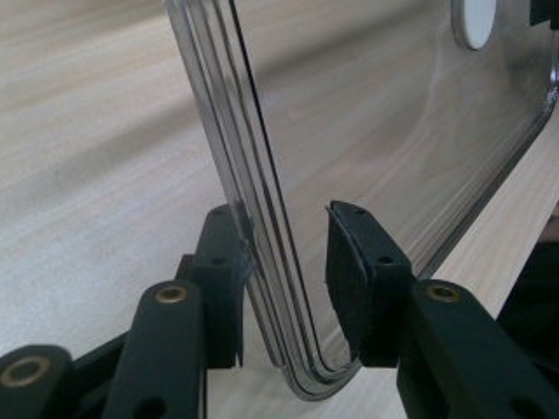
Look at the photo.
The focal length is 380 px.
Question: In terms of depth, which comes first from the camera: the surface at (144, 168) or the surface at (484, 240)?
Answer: The surface at (144, 168)

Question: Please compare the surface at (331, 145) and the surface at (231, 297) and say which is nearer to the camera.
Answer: The surface at (231, 297)

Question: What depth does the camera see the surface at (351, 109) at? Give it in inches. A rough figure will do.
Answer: About 9in

